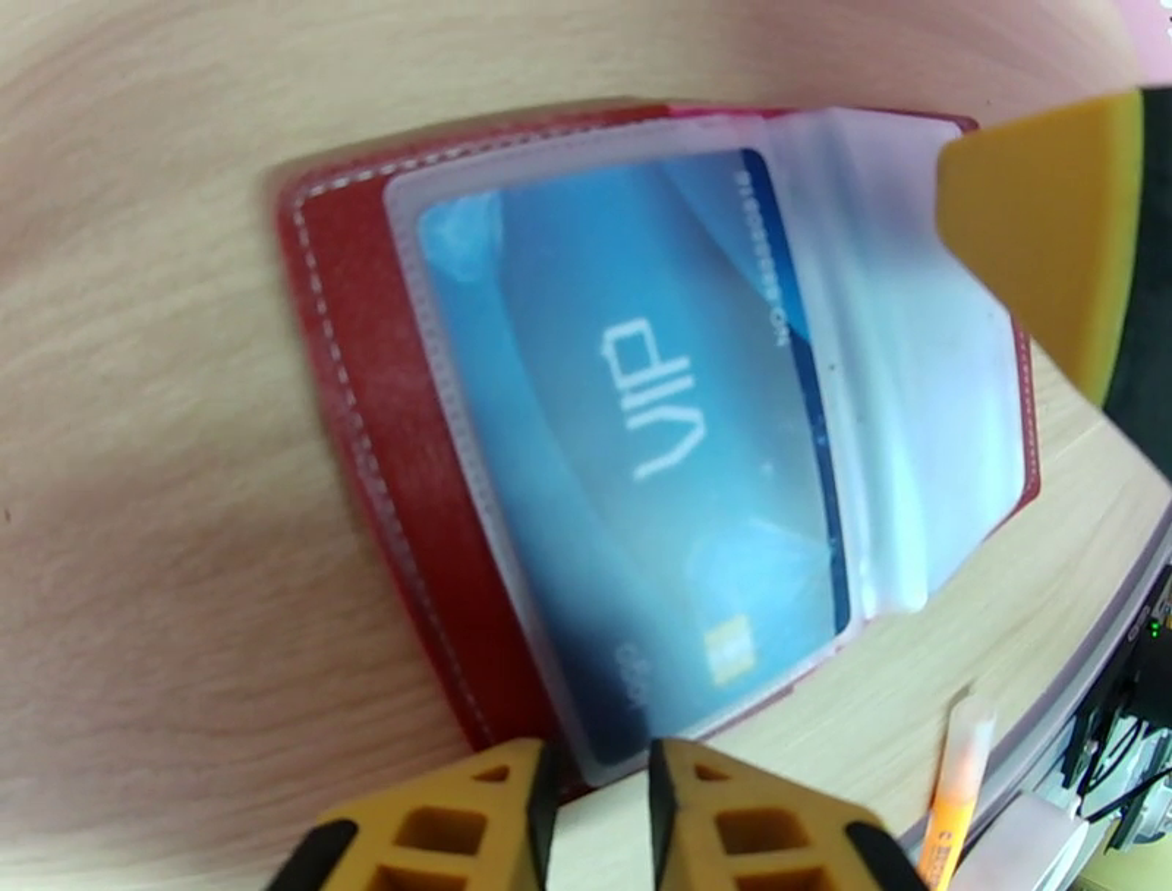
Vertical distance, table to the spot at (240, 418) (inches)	0.0
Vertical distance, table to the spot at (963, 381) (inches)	0.6
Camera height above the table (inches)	3.3
